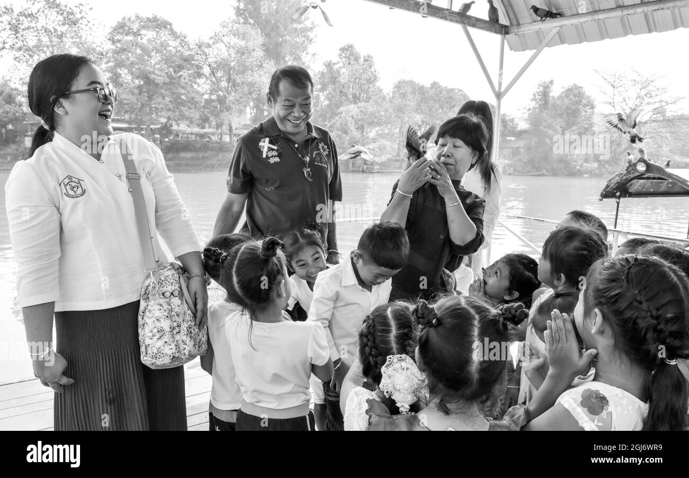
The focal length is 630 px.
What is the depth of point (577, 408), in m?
1.412
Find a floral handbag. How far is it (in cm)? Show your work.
Location: (161, 295)
Endpoints: (124, 142), (178, 365)
Size in the image = sqrt((178 - 124)^2 + (365 - 142)^2) = 229 px
Physical size: about 62.4 cm
Depth = focal length * physical size / size in the image = 630 * 62.4 / 229 = 171.7 cm
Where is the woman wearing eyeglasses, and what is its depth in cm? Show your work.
Location: (93, 255)
Endpoints: (65, 54), (115, 429)
Size in the image = sqrt((115 - 65)^2 + (429 - 54)^2) = 378 px
Physical size: about 99.8 cm
Depth = focal length * physical size / size in the image = 630 * 99.8 / 378 = 166.3 cm
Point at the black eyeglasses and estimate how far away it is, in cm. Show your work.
Location: (100, 93)
Endpoints: (64, 91), (116, 95)
Size in the image = sqrt((116 - 64)^2 + (95 - 91)^2) = 52 px
Physical size: about 13.8 cm
Depth = focal length * physical size / size in the image = 630 * 13.8 / 52 = 167.2 cm
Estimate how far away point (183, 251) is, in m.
1.873
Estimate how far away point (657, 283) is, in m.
1.408
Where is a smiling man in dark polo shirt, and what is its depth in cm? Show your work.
Location: (284, 169)
Endpoints: (276, 235), (296, 67)
Size in the image = sqrt((296 - 276)^2 + (235 - 67)^2) = 169 px
Physical size: about 64.9 cm
Depth = focal length * physical size / size in the image = 630 * 64.9 / 169 = 241.9 cm
